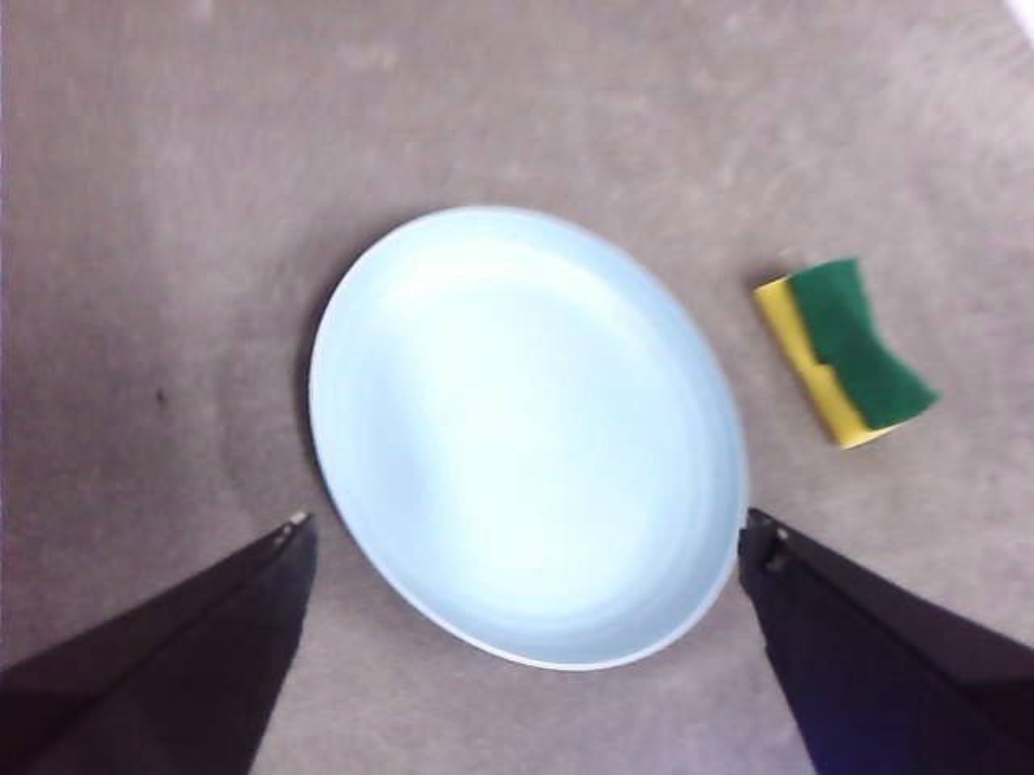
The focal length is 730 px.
Q1. Judging by the image, how wide do you think the plate near x=522, y=410 is in meters?
A1. around 0.198 m

Q2. Depth to the plate near x=522, y=410, please. (in meters)
A2. around 0.328 m

